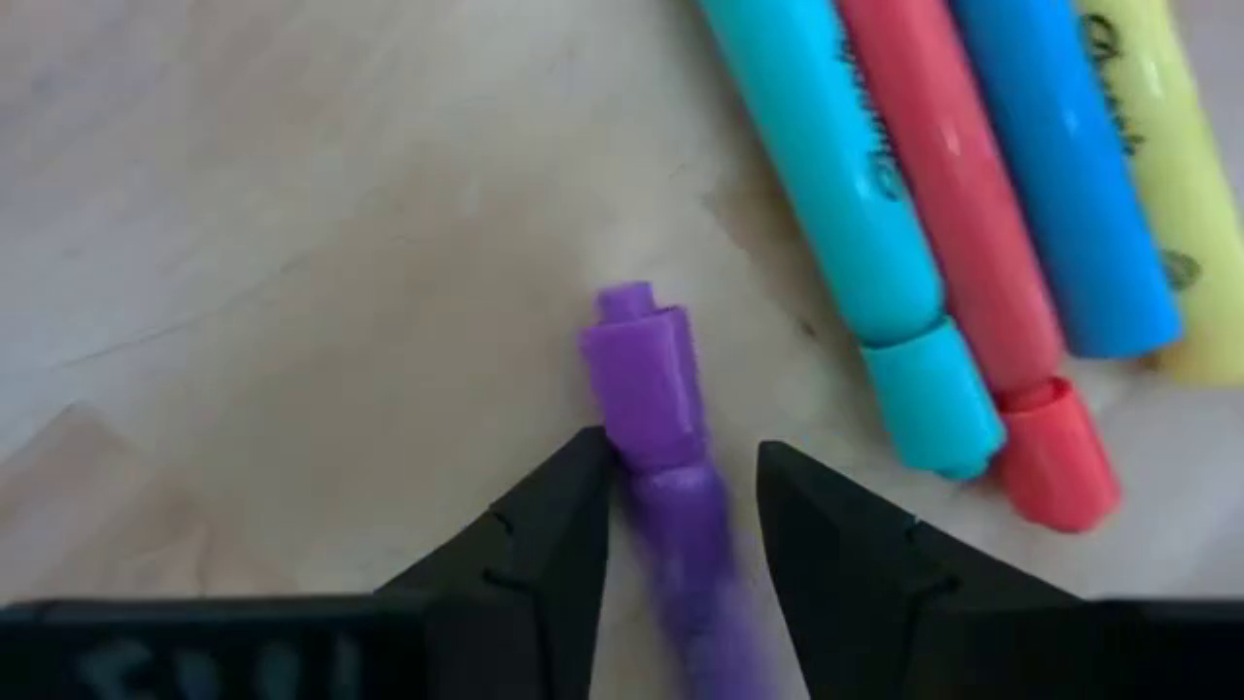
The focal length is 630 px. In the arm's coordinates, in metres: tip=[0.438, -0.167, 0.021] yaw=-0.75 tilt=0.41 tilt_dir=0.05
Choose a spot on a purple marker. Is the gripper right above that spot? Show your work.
Purple marker: pixel (661, 438)
Where the gripper would land: (685, 465)
Gap right in the picture: about -0.008 m
Gap up in the picture: about 0.007 m
Picture right, in the arm's axes = (cos(yaw), sin(yaw)) = (cos(-0.75), sin(-0.75)) = (0.732, -0.682)
Picture up, in the arm's axes = (-sin(yaw), cos(yaw)) = (0.682, 0.732)
Move = gap right * picture right + gap up * picture up = -0.008 * (0.732, -0.682) + 0.007 * (0.682, 0.732) = (-0.001, 0.011) m
New position = tip + move = (0.438, -0.167) + (-0.001, 0.011) = (0.437, -0.156) m
Distance to move = sqrt((-0.001)^2 + 0.011^2) = 0.011 m
Lined up (within 0.02 m)? 0.011 < 0.02, so yes
